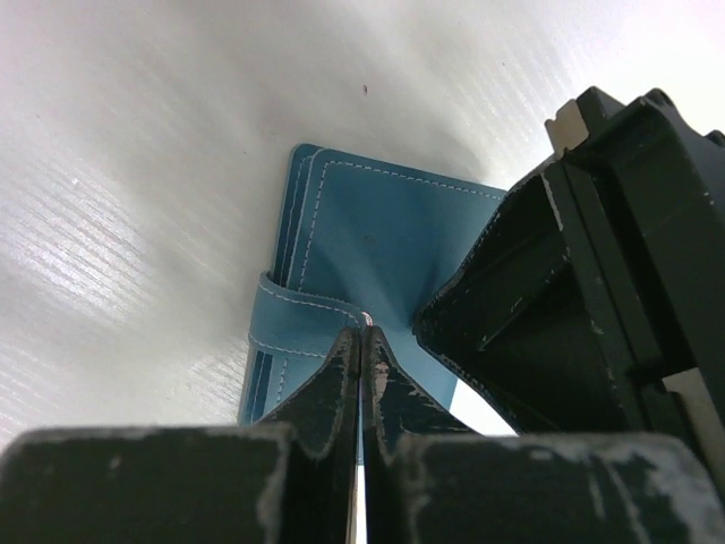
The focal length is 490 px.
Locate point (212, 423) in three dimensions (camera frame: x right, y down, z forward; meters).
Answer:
(-0.051, 0.052, 0.167)

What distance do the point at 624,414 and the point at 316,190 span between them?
4.06 inches

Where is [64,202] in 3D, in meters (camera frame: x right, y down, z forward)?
(-0.082, -0.019, 0.134)

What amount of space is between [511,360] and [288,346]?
0.230ft

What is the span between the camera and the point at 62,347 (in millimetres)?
144

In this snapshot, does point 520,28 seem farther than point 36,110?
Yes

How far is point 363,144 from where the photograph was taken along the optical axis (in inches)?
6.29

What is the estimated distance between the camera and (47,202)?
13.3 cm

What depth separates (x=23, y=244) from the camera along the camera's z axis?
5.24 inches

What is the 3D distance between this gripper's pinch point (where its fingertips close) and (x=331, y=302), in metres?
0.015

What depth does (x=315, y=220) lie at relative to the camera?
0.149m

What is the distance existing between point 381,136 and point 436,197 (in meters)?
0.027

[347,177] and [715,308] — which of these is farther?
[347,177]

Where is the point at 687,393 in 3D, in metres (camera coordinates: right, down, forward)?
(0.046, 0.017, 0.068)

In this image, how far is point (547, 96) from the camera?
7.07 inches

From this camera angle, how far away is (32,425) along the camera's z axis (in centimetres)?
14.7

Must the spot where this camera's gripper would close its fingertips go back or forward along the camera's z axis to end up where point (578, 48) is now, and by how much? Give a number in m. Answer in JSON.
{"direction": "forward", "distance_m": 0.030}

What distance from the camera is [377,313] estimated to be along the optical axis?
0.162m

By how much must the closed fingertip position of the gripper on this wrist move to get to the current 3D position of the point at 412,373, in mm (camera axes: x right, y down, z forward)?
(18, 17, 24)

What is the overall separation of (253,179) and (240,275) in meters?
0.031

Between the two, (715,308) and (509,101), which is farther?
(509,101)

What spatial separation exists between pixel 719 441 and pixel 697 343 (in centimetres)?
1.4

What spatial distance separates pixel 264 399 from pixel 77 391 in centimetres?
5.6

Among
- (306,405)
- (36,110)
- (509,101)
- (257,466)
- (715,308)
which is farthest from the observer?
(509,101)

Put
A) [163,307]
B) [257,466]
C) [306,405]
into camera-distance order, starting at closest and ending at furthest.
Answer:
[257,466] → [306,405] → [163,307]

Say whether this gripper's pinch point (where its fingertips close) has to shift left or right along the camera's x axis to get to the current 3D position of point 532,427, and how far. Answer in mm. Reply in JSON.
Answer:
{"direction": "right", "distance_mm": 37}

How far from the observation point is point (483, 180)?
18.0 cm
